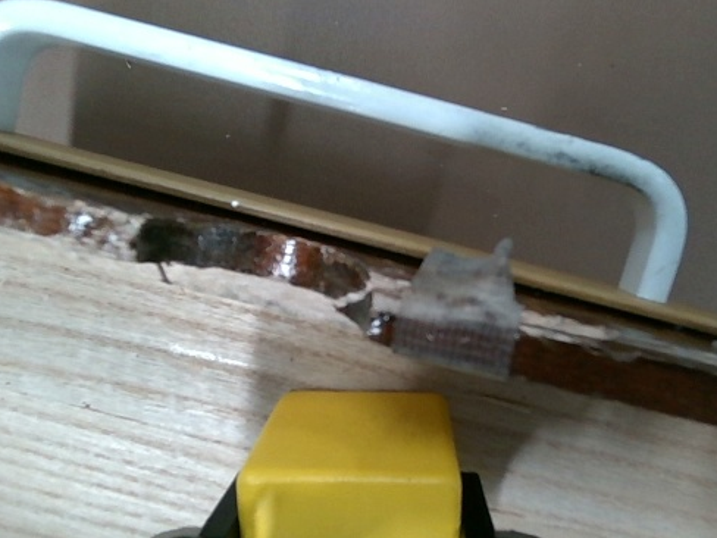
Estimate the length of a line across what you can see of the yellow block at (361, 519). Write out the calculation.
True size ≈ 4.9 cm
Endpoints: (240, 519), (459, 519)
Apparent size = 459 - 240 = 219 px
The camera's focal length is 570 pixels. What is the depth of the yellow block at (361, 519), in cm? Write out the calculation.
Distance from the camera = focal length × true size / apparent size = 570 × 4.9 / 219 = 12.8 cm
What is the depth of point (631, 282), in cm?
13.5
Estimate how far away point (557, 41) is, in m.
0.252
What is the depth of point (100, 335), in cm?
16.8
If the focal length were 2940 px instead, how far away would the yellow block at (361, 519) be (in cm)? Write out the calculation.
Distance from the camera = focal length × true size / apparent size = 2940 × 4.9 / 219 = 65.8 cm
